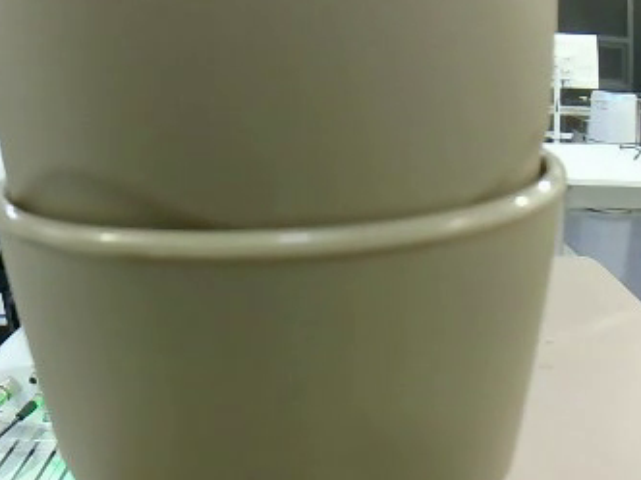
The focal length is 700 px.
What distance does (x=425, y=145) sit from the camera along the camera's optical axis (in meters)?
0.064

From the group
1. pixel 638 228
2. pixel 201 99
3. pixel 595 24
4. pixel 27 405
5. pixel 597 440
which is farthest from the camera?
pixel 595 24

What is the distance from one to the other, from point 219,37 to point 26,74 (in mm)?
22

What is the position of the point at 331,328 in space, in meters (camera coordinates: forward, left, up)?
(0.066, -0.001, -0.008)

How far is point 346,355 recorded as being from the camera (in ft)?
0.220

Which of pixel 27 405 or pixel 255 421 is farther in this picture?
pixel 27 405

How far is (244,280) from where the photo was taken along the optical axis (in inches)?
2.47

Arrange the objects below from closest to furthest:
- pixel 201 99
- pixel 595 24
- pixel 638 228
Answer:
pixel 201 99
pixel 638 228
pixel 595 24

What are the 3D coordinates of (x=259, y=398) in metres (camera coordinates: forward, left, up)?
(0.068, 0.006, -0.016)

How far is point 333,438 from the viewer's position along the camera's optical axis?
0.233ft

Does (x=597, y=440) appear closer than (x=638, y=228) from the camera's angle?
Yes

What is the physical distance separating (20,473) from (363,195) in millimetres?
825

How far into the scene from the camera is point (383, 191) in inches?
2.52

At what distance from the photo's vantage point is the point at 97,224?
0.219 feet

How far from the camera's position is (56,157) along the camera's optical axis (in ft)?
0.216

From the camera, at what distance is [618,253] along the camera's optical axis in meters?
4.107

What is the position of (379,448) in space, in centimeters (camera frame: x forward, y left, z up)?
(7.3, -0.7, -2.3)

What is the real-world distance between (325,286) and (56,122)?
31 millimetres

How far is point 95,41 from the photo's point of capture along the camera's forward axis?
59 millimetres

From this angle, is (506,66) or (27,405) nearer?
(506,66)

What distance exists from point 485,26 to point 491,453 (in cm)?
5.3

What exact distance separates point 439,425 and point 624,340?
777 millimetres
